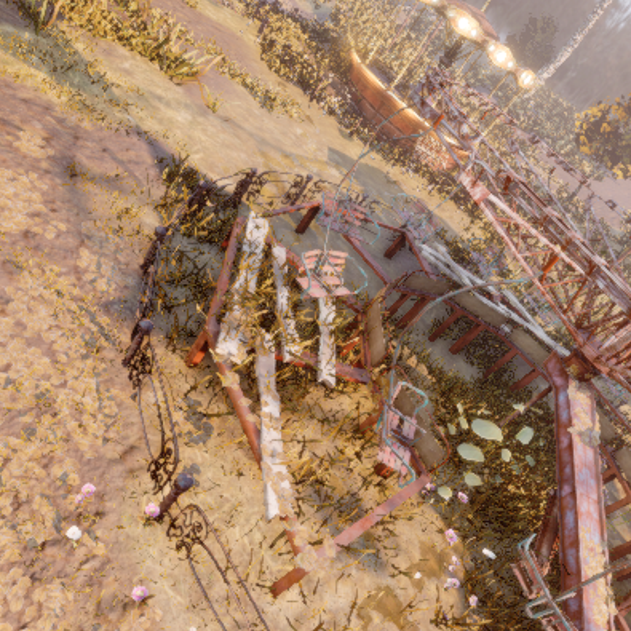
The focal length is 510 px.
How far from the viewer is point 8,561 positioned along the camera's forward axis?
12.4 feet

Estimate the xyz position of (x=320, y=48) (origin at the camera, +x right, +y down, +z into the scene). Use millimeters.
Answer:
(134, -12220, 26294)

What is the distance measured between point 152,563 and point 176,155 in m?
8.61

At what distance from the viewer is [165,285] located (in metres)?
7.60

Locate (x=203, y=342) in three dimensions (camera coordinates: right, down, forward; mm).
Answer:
(-1412, 381, 6368)

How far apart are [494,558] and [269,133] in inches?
503

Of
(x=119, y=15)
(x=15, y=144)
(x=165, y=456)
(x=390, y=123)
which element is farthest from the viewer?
(x=390, y=123)

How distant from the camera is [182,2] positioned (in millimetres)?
19863

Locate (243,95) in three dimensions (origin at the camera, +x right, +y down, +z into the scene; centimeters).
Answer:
(-223, -649, 1661)

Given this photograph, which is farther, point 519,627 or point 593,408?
point 593,408

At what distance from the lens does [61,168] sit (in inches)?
325

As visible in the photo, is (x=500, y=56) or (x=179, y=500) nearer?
(x=179, y=500)

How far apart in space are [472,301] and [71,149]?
8.61 m

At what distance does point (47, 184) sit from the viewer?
25.3 feet

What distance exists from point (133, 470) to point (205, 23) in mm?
18820

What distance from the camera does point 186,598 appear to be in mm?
4409

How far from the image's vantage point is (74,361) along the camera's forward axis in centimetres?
565

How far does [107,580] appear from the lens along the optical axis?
4124 mm

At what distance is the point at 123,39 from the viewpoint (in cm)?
1343

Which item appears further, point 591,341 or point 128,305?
point 591,341

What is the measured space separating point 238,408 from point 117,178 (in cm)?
526

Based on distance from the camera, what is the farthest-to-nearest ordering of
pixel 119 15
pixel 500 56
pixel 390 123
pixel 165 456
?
pixel 390 123 > pixel 500 56 > pixel 119 15 > pixel 165 456

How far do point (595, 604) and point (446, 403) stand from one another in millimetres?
3895
